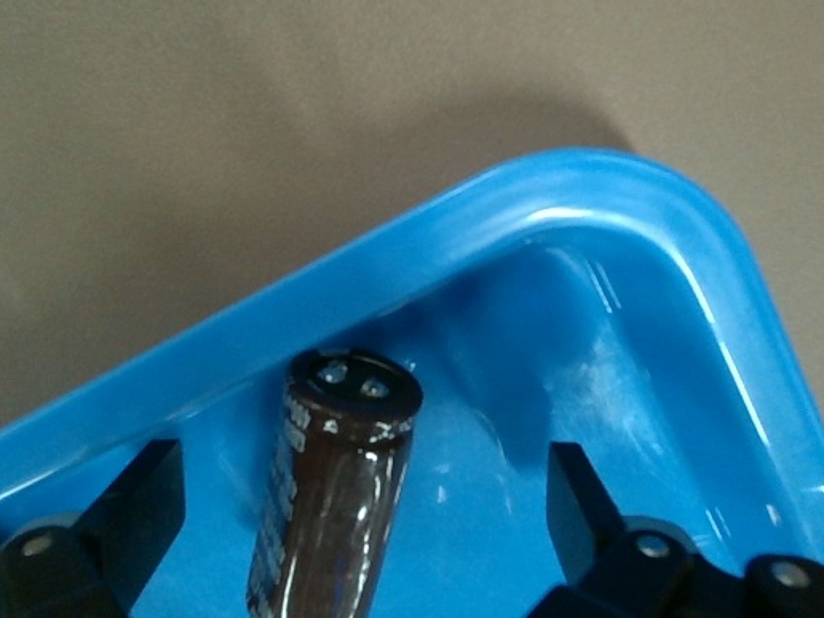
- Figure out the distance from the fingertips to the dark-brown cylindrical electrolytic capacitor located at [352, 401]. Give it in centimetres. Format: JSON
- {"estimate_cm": 5.0}
